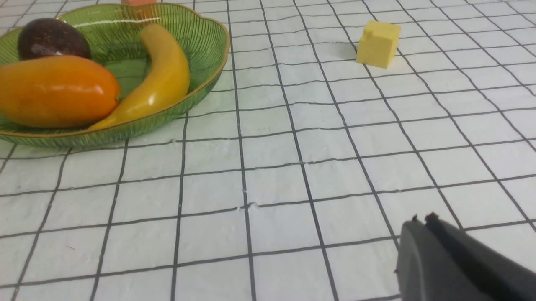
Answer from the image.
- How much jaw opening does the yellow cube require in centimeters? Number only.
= 4.1
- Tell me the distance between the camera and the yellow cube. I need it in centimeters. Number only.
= 40.0
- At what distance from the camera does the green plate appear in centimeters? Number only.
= 43.3
